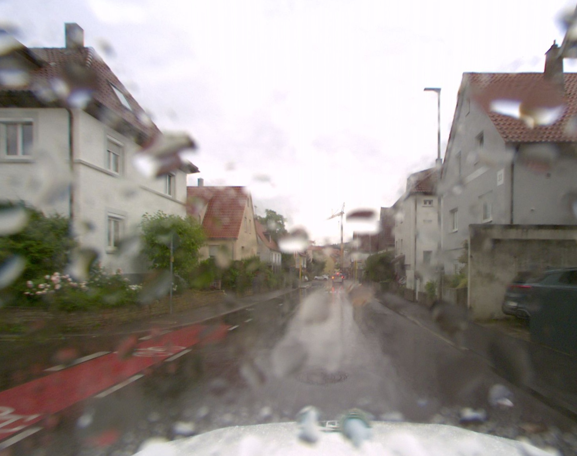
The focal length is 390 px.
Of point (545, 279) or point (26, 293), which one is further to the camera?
point (26, 293)

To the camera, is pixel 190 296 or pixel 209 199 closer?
pixel 190 296

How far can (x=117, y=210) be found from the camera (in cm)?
1584

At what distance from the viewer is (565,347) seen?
6065mm

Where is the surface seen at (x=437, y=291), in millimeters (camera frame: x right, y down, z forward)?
(5616, 2342, 13777)

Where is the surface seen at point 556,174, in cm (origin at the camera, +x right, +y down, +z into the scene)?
(978, -195, 1341)

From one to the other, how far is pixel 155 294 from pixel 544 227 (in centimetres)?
1392

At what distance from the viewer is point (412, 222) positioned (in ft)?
102

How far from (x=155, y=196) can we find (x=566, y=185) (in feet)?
56.5

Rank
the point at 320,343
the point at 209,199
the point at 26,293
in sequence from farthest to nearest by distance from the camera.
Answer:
1. the point at 209,199
2. the point at 26,293
3. the point at 320,343

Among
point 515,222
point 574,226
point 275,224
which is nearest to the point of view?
point 574,226

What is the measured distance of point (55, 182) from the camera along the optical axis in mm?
13913

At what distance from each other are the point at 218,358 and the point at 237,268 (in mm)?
19610

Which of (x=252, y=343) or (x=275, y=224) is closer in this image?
(x=252, y=343)

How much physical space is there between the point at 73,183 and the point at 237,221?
67.2ft

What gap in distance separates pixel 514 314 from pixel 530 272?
111 centimetres

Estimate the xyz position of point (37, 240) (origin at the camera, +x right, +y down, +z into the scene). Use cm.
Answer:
(-685, 42, 1152)

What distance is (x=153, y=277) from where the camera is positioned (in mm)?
18299

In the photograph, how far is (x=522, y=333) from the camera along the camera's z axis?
8.16 metres

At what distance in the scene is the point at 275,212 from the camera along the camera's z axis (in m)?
63.5

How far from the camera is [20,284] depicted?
1127 centimetres

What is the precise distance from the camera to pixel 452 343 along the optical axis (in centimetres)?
768

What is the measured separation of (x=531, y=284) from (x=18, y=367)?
1284cm
